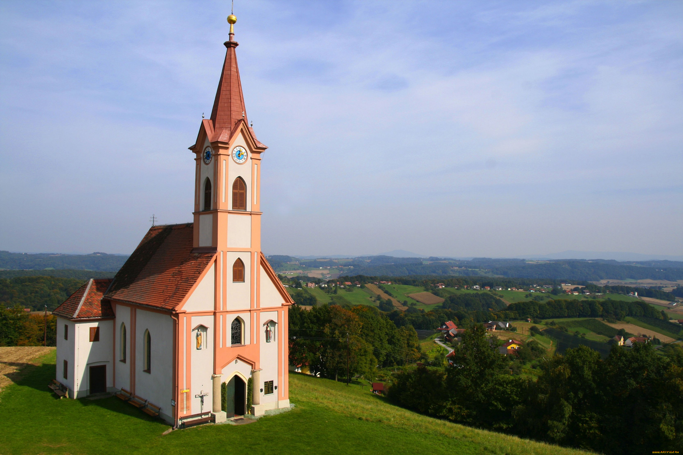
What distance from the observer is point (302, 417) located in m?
25.4

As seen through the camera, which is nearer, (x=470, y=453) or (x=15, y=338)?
(x=470, y=453)

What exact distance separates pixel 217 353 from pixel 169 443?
482cm

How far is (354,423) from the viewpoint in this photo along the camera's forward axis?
26.0 meters

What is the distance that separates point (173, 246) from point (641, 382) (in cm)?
3394

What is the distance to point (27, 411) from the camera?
82.8ft

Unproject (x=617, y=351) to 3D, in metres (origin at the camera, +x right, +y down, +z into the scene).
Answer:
(20.47, 9.20, 33.25)

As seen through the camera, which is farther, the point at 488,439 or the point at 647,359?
the point at 647,359

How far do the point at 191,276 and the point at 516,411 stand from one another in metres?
27.5

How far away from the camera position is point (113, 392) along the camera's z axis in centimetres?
2900

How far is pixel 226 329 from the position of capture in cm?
2452

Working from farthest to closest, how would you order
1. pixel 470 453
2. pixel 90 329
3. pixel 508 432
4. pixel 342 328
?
pixel 342 328 > pixel 508 432 > pixel 90 329 > pixel 470 453

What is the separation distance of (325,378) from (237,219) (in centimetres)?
3818

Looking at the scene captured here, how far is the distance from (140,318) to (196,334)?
513 centimetres

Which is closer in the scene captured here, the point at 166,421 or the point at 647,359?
the point at 166,421

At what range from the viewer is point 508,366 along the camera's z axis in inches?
1902

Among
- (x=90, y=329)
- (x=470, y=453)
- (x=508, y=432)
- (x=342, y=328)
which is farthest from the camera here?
(x=342, y=328)

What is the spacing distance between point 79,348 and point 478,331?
3225cm

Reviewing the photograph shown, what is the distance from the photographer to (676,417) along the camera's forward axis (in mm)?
29141

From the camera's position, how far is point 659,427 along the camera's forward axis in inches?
1139

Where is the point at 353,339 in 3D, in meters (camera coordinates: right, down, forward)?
(1.64, 14.98, 59.75)

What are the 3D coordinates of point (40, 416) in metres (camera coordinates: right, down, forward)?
(-16.42, 10.34, 24.44)

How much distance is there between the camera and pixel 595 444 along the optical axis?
3153cm
